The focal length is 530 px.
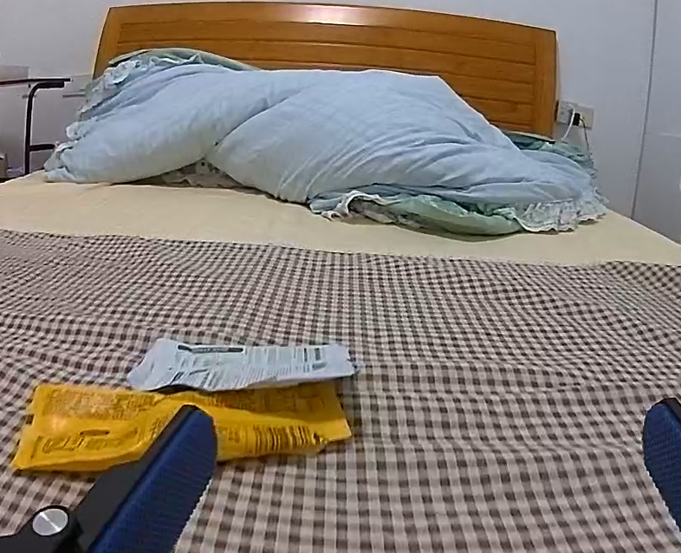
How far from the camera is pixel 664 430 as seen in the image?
4.04 inches

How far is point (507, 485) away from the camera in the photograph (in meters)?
0.206

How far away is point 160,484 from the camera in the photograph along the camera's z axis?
0.093 metres

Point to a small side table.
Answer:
(34, 83)

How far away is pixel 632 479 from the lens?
205mm

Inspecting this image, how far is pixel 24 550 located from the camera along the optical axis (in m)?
0.065

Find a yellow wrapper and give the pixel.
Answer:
(97,430)

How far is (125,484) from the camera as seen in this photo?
88 millimetres

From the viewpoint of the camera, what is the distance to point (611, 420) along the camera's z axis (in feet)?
0.841

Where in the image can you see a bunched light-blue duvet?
(329,141)

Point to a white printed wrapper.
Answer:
(242, 365)
